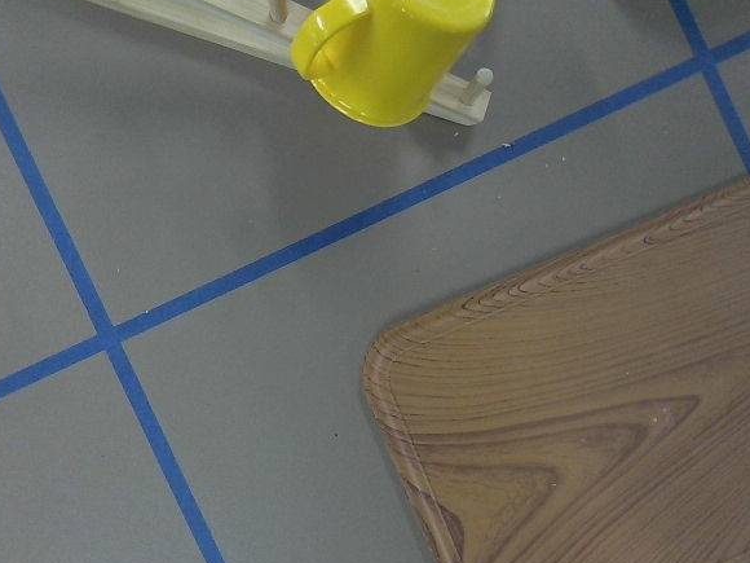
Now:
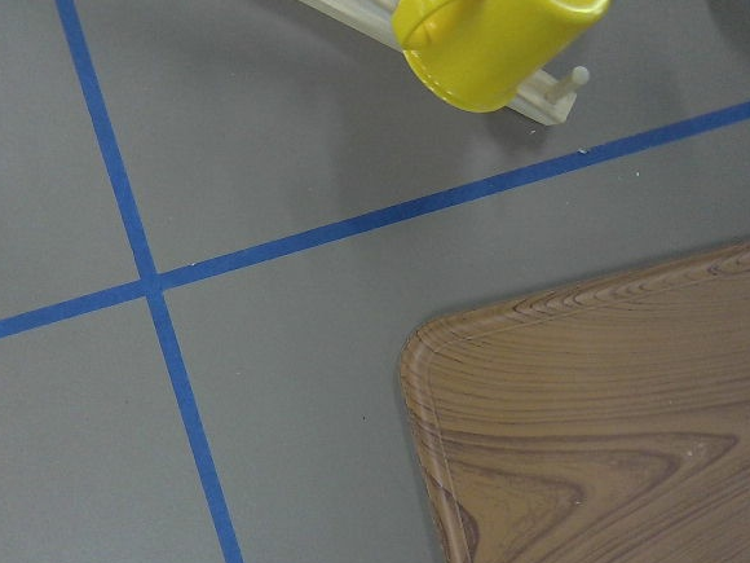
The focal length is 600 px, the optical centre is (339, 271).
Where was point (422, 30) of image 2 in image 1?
[322, 59]
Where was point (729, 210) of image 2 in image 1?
[657, 179]
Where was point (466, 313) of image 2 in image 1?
[418, 318]
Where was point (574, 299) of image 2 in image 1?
[519, 288]
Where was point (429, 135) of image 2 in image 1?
[358, 151]
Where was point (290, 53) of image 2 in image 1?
[210, 94]
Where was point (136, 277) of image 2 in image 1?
[93, 333]
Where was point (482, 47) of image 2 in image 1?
[381, 66]
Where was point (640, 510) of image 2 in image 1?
[616, 482]
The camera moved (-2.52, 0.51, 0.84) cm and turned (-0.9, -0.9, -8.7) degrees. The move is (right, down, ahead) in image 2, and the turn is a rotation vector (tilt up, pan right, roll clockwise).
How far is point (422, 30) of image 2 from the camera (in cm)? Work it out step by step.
Match in image 1: (322, 59)
Lens distortion: small
Corrected for the turn = (322, 59) rotated by (0.9, 0.9, 8.7) degrees = (364, 49)
Shift in x = 364 − 422 = -58 px
Pixels from centre = 364 − 339 = 25 px
Depth = (focal length × move right − pixels from centre × move ahead) ÷ shift = (600 × (-2.52) − 25 × 0.84) ÷ (-58) = (-1512 − 21) ÷ (-58) = -1533 ÷ (-58) = 26.4 cm
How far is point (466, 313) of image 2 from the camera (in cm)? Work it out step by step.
Match in image 1: (418, 318)
Lens distortion: small
Corrected for the turn = (418, 318) rotated by (0.9, 0.9, 8.7) degrees = (420, 321)
Shift in x = 420 − 466 = -46 px
Pixels from centre = 420 − 339 = 81 px
Depth = (focal length × move right − pixels from centre × move ahead) ÷ shift = (600 × (-2.52) − 81 × 0.84) ÷ (-46) = (-1512 − 68.04) ÷ (-46) = -1580.04 ÷ (-46) = 34.3 cm
